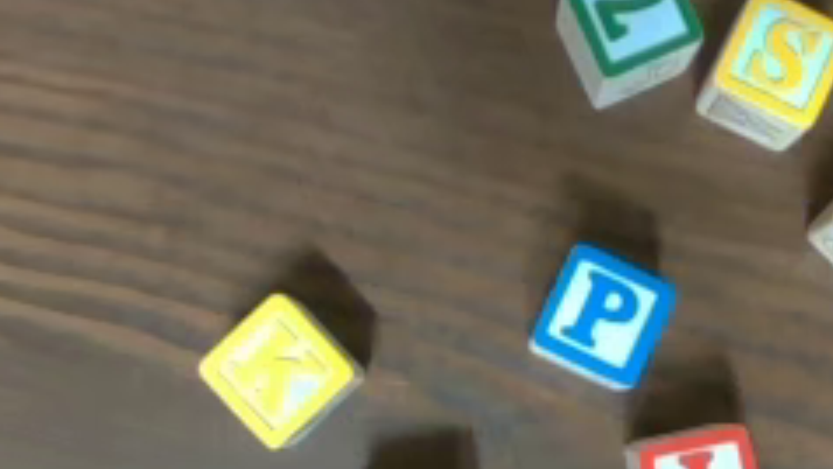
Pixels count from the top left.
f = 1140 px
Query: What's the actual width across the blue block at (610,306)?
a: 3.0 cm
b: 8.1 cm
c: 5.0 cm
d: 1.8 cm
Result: a
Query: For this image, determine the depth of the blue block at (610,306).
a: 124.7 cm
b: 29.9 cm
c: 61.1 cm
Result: b
